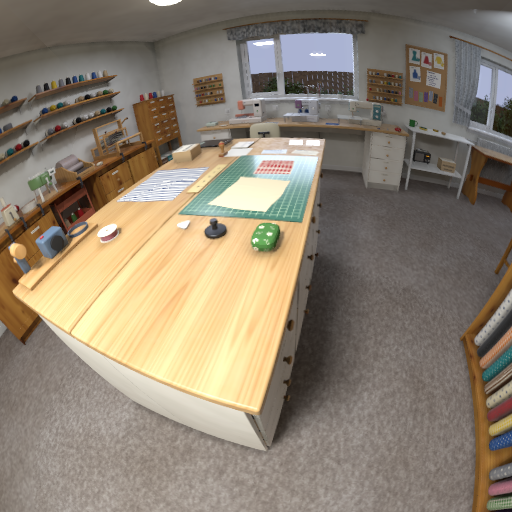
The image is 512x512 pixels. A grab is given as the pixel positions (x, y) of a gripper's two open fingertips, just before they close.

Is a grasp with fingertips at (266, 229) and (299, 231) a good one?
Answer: No

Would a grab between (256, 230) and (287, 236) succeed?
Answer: Yes

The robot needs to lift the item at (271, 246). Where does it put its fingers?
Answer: [[250, 237], [283, 244]]

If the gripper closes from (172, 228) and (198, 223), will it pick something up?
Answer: No

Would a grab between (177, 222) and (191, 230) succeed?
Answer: Yes

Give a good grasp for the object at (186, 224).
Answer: [[177, 222], [193, 229]]

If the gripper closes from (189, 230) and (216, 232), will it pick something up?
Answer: No

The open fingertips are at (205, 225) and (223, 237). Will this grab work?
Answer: Yes

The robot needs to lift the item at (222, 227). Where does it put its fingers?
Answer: [[200, 233], [230, 227]]

